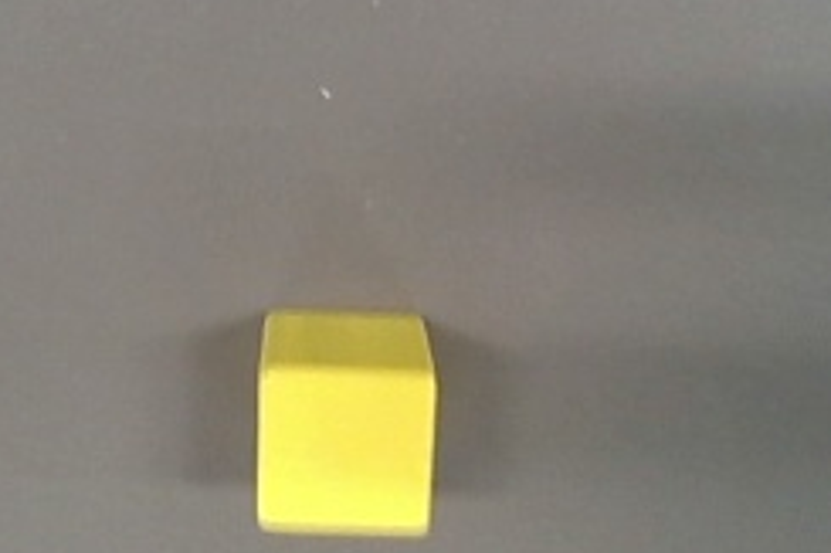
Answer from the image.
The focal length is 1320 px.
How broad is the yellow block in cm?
5 cm
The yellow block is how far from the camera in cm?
36 cm
